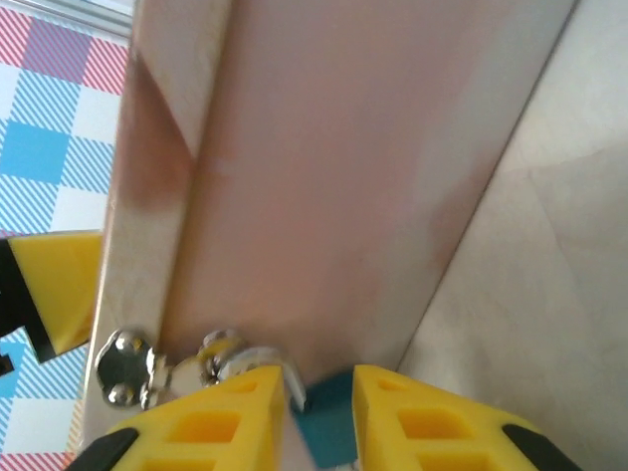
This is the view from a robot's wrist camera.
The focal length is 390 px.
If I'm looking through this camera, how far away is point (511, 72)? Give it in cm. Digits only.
8.8
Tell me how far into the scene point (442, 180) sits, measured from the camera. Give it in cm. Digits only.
9.6
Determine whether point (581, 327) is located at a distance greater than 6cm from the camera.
Yes
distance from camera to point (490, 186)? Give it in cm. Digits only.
10.0
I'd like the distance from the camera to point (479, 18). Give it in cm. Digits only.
8.1
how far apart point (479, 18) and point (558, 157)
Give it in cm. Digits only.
3.4
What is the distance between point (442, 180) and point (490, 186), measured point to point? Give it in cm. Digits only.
1.5
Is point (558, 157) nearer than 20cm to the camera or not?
Yes
